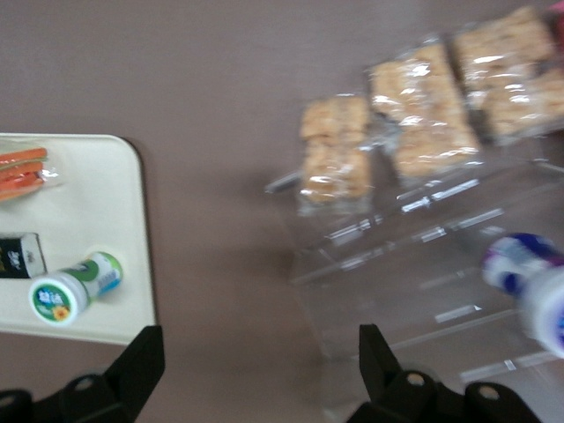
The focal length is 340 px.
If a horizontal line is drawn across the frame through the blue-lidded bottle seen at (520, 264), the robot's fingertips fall below it.
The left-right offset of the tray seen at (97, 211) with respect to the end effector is 220 millimetres to the left.
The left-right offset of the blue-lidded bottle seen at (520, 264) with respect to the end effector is 167 millimetres to the right.
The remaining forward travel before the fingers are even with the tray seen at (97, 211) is 257 millimetres.
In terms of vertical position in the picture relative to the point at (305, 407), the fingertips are further up.
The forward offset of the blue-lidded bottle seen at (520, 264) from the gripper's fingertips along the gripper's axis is 73 millimetres.
